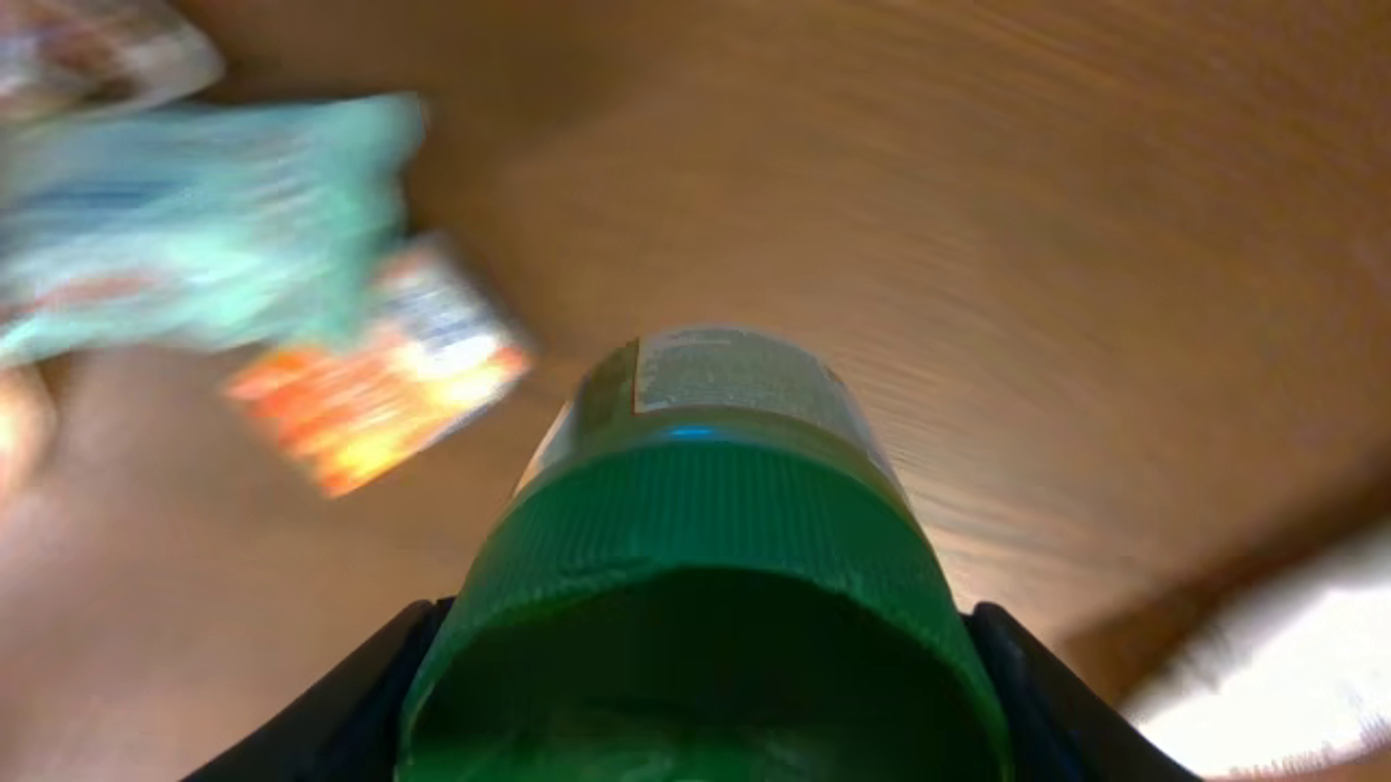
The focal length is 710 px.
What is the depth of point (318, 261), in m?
0.200
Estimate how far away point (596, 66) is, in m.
0.221
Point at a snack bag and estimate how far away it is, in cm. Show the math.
Pixel: (201, 218)
Endpoints: (204, 108), (216, 348)
Apparent size = sqrt((216 - 204)^2 + (348 - 108)^2) = 240 px
Physical size ≈ 6.9 cm
Depth = focal length * physical size / apparent size = 710 * 6.9 / 240 = 20.4 cm
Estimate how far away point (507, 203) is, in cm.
23.3
